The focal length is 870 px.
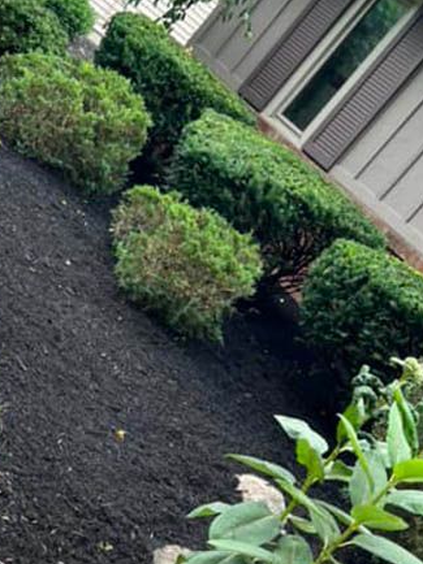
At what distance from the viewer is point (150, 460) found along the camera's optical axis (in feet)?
12.4

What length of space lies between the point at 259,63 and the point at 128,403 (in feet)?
27.4

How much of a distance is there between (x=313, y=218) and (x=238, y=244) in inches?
42.5

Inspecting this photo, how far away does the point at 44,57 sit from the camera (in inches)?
250

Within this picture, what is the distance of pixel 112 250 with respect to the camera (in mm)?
5464

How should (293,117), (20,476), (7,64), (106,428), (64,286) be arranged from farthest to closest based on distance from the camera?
1. (293,117)
2. (7,64)
3. (64,286)
4. (106,428)
5. (20,476)

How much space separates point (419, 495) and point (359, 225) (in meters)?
4.45

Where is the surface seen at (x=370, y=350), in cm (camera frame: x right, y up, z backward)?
(98, -42, -542)

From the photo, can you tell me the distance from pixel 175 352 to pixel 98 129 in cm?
191

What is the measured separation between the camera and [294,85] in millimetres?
11117

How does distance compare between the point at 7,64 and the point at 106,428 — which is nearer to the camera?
the point at 106,428

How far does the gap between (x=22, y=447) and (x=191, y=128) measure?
399 cm

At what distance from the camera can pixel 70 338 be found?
4.26m

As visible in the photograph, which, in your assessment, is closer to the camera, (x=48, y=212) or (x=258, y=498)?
(x=258, y=498)

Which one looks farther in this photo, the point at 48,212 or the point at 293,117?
the point at 293,117

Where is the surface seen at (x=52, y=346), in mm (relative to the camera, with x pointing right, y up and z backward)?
(-750, -304, -4090)

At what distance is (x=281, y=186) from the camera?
622 centimetres

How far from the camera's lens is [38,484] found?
10.5ft

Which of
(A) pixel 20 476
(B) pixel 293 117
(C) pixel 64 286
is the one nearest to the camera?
(A) pixel 20 476

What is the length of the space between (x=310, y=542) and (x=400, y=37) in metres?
7.32

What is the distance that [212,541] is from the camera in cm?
242

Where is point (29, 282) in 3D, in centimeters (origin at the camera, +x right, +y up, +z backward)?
(-95, 0, -449)

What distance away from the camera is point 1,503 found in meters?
2.99
